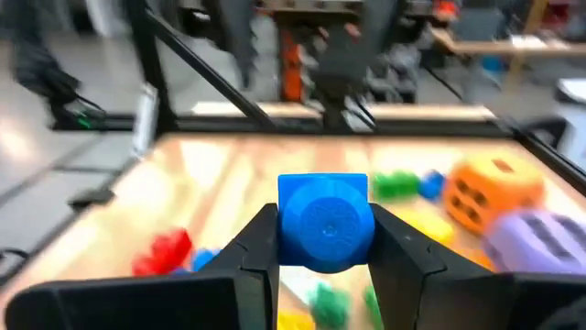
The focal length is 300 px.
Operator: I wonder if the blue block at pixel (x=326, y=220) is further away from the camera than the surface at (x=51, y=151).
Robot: nope
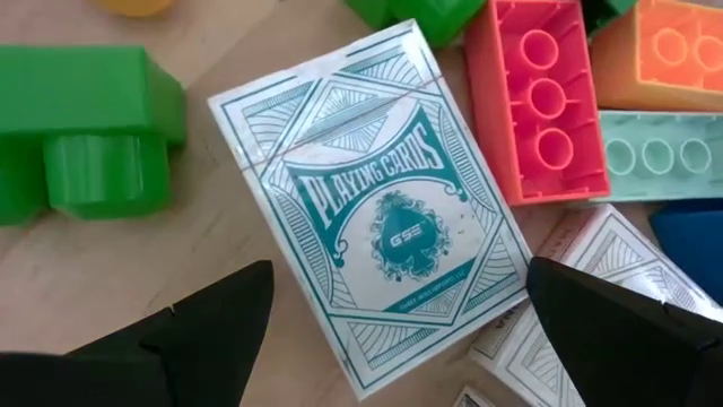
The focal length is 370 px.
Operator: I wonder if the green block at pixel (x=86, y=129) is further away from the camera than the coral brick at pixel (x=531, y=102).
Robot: nope
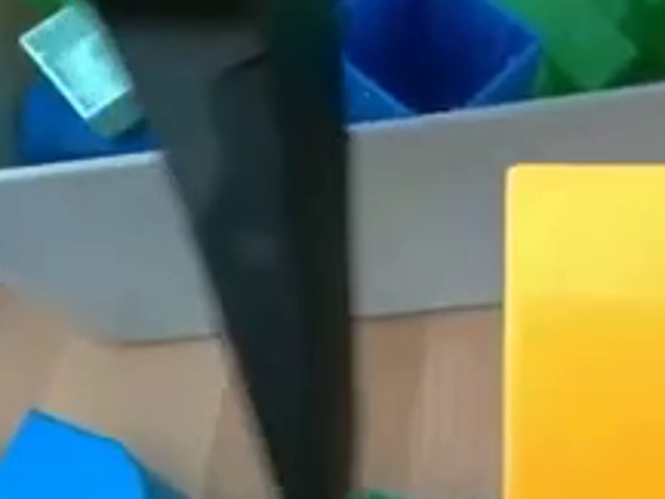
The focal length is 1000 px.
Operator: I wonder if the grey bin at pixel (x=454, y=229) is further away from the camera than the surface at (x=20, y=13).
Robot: nope
